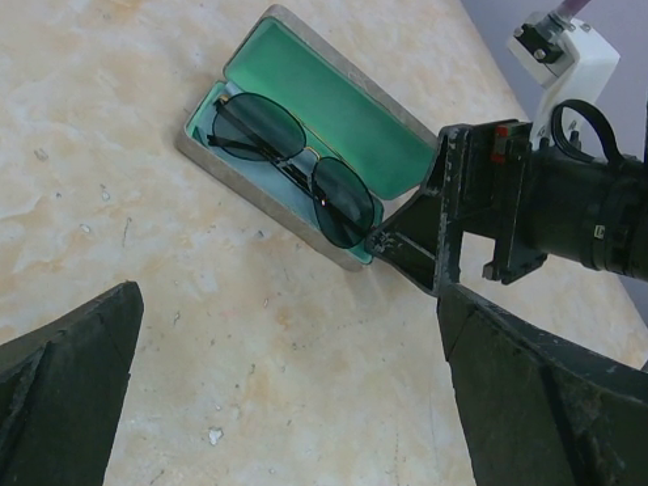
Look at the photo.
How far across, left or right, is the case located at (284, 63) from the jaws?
4 millimetres left
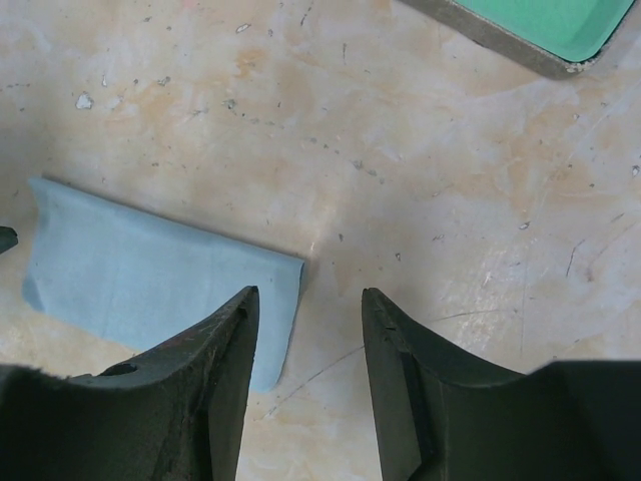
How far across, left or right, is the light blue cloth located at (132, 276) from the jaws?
86 millimetres left
